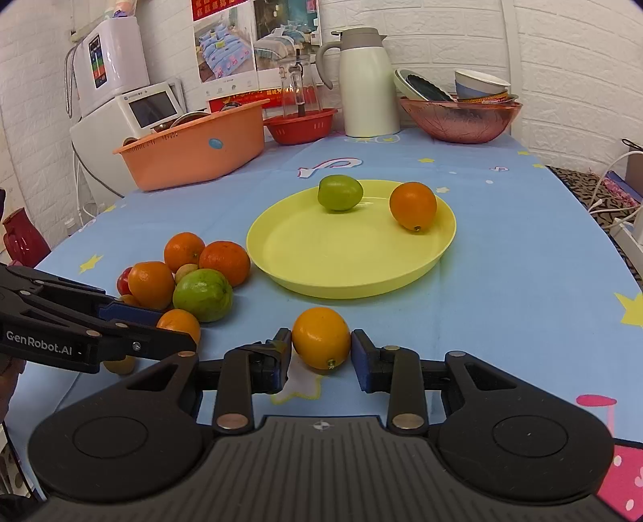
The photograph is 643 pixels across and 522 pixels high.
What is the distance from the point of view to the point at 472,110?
1.375ft

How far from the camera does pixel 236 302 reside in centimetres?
21.8

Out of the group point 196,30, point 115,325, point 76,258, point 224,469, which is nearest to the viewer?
point 224,469

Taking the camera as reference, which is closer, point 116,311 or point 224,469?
point 224,469

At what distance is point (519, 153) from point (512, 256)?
1.158 ft

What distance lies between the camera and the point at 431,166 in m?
0.396

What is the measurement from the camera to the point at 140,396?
0.058m

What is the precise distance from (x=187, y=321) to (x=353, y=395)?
0.110 m

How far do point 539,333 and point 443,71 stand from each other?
668 millimetres

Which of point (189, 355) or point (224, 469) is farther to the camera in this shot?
point (189, 355)

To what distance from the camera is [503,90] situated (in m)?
0.419

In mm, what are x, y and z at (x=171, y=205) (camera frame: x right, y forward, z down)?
(-248, 443, -91)

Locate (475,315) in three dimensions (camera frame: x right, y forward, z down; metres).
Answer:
(0.096, 0.169, 0.034)

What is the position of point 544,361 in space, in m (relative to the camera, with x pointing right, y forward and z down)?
(0.126, 0.129, 0.057)

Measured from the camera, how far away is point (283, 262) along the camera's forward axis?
24.6cm

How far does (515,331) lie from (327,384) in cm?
11.7

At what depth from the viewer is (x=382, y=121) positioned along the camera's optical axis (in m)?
0.595

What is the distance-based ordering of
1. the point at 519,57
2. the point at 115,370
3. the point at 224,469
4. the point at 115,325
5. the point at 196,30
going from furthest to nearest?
the point at 196,30 → the point at 519,57 → the point at 115,370 → the point at 115,325 → the point at 224,469

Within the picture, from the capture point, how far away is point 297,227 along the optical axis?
29.4 cm

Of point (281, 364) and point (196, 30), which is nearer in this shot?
point (281, 364)

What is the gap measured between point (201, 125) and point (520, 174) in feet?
1.638

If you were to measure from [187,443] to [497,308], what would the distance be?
18.7 centimetres

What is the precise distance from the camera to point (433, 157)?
1.426 ft
